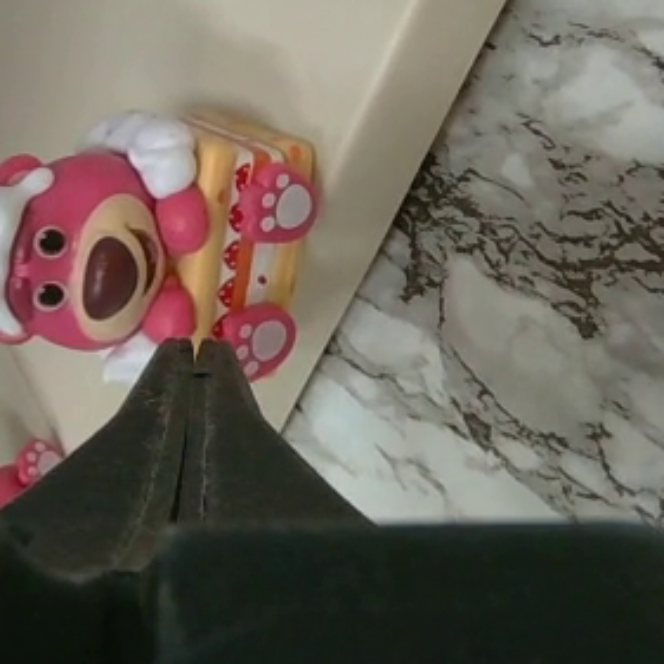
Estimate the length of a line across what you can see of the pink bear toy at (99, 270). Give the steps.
Physical size ≈ 4.3 cm
Opposite edges: (99, 126), (99, 353)
Size in pixels = 353 − 126 = 227 px
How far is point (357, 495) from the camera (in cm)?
21.3
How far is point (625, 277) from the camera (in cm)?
15.8
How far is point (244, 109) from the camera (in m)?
0.194
